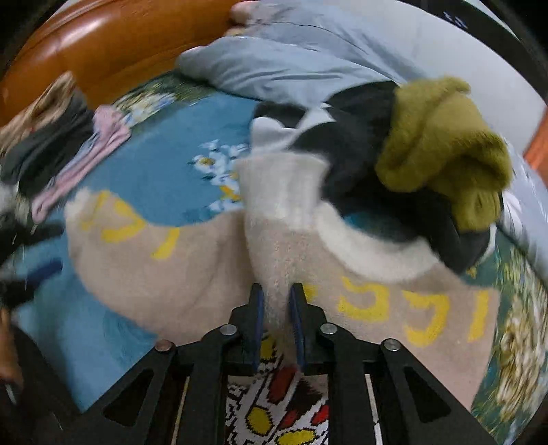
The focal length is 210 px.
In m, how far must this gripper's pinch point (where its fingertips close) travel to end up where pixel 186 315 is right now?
0.094

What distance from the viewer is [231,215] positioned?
8.83 inches

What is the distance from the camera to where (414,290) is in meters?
0.161

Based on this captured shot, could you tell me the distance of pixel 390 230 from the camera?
234mm

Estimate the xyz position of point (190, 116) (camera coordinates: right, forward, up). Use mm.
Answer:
(-188, 401, 274)

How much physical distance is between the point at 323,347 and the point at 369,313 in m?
0.090

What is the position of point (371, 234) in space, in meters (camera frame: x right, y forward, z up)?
(0.118, 0.230, 0.002)

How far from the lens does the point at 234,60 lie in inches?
15.46

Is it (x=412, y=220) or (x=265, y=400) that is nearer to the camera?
(x=265, y=400)

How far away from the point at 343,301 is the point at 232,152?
0.283 metres

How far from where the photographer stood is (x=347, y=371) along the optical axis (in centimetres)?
5.4

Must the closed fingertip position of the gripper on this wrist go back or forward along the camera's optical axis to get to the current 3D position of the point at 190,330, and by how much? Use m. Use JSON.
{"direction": "forward", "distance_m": 0.031}

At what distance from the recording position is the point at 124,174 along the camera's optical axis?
12.12 inches

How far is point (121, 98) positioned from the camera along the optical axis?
1.766ft

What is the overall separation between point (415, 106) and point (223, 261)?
0.813 feet

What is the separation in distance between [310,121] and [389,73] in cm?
67.2

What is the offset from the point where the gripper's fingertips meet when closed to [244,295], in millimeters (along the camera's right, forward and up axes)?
(-25, 46, -15)

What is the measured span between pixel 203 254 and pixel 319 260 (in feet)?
0.373

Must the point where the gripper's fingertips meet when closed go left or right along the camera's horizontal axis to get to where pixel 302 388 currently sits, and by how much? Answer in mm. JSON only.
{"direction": "right", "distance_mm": 23}

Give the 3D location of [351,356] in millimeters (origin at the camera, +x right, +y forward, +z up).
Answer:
(28, 60, -42)

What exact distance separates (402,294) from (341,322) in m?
0.072

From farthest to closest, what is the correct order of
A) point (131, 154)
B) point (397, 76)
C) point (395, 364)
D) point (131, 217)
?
point (397, 76), point (131, 154), point (131, 217), point (395, 364)

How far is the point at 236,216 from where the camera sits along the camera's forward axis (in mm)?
222

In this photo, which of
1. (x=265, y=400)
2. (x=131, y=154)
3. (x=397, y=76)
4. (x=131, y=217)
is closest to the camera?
(x=265, y=400)

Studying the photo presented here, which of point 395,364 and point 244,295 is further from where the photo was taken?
point 244,295

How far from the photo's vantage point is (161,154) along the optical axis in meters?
0.332

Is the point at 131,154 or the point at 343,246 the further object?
the point at 131,154
